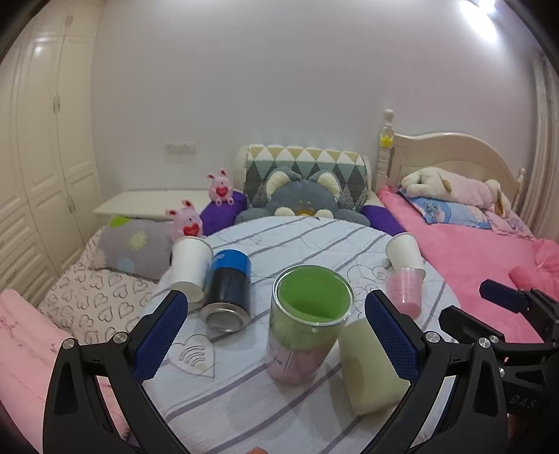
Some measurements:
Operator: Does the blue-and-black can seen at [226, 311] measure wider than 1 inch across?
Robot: Yes.
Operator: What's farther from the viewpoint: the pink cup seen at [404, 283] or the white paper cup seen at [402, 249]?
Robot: white paper cup
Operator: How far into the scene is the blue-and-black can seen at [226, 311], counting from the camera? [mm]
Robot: 238
